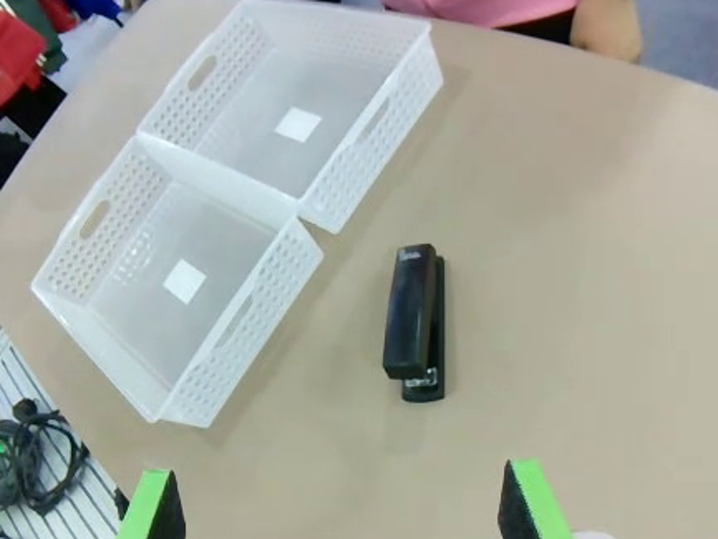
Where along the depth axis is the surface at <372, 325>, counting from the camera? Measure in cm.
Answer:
Approximately 49.5 cm.
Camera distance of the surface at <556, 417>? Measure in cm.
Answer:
39.9 cm from the camera.
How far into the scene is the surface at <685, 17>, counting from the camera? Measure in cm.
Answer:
It's 155.9 cm away.
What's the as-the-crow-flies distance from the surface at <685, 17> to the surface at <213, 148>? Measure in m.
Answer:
About 1.600 m.
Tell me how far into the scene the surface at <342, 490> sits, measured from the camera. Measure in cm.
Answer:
Somewhere near 44.1 cm.
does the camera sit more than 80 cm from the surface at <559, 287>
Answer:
Nope
